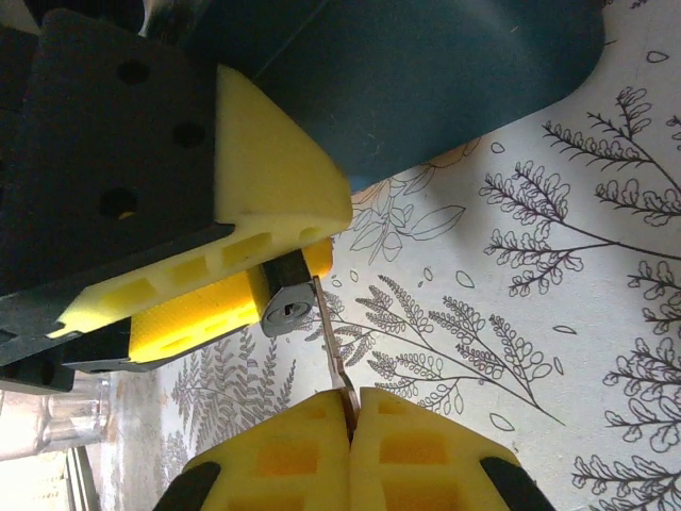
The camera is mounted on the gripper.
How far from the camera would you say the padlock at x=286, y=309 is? about 10.4 centimetres
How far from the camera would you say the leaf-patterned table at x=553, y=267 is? about 9.6 centimetres
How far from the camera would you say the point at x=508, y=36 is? about 8.2 centimetres
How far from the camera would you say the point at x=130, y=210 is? about 6.9 centimetres
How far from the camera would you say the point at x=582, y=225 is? about 9.2 centimetres
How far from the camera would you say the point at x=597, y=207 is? about 9.0 centimetres
